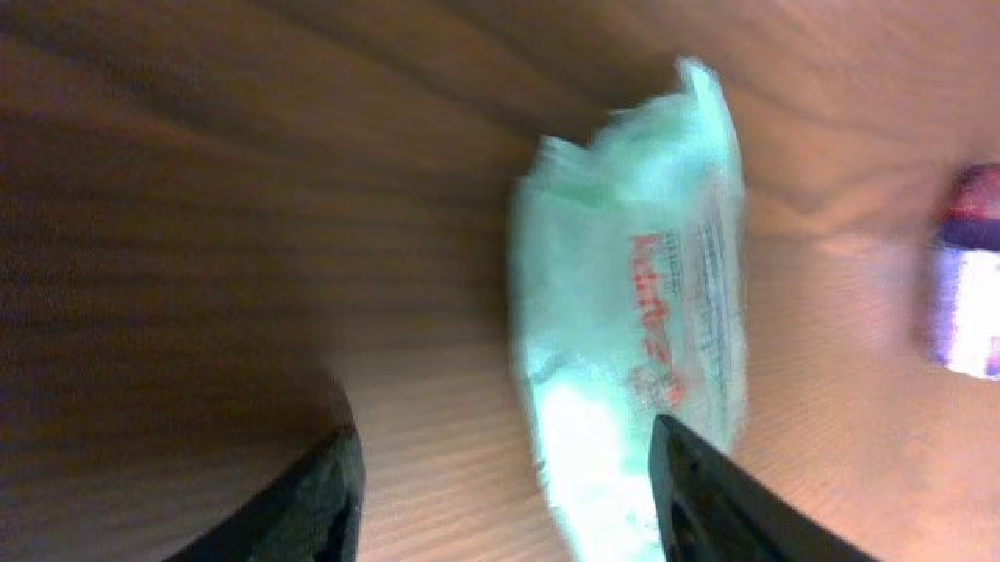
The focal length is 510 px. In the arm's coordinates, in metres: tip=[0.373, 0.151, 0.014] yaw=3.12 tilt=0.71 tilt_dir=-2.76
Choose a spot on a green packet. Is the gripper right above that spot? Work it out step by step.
Green packet: at (627, 224)
Going straight down, the gripper lands at: (429, 421)
Offset right in the picture ≈ 0.045 m
Offset up in the picture ≈ 0.043 m
Picture right, in the arm's axes = (cos(yaw), sin(yaw)) = (cos(3.12), sin(3.12)) = (-1.000, 0.022)
Picture up, in the arm's axes = (-sin(yaw), cos(yaw)) = (-0.022, -1.000)
Move = offset right × picture right + offset up × picture up = 0.045 × (-1.000, 0.022) + 0.043 × (-0.022, -1.000) = (-0.046, -0.042) m
New position = tip + move = (0.373, 0.151) + (-0.046, -0.042) = (0.327, 0.109) m
Length of the move = √((-0.046)² + (-0.042)²) = 0.062 m
Lined up (within 0.02 m)? 0.062 ≥ 0.02, so no
